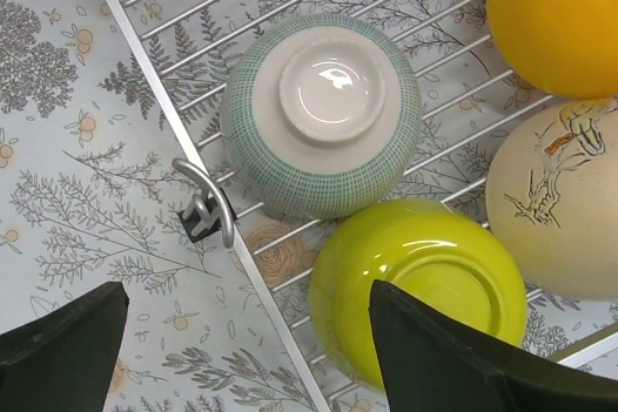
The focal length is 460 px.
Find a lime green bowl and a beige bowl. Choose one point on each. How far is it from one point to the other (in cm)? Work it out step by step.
Lime green bowl: pixel (421, 281), depth ≈ 21.0 cm
Beige bowl: pixel (569, 216), depth ≈ 21.2 cm
Difference in the image plane ≈ 7.6 cm
Depth difference = 21.2 − 21.0 = 0.2 cm
Distance = √(difference in the image plane² + depth difference²) = √(7.6² + 0.2²) = 7.6 cm
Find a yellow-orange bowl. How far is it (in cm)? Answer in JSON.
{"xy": [561, 11], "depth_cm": 21.9}
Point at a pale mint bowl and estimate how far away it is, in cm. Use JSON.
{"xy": [320, 116], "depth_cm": 20.5}
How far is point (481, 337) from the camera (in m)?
0.097
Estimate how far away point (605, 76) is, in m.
0.230
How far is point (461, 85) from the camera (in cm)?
30.1
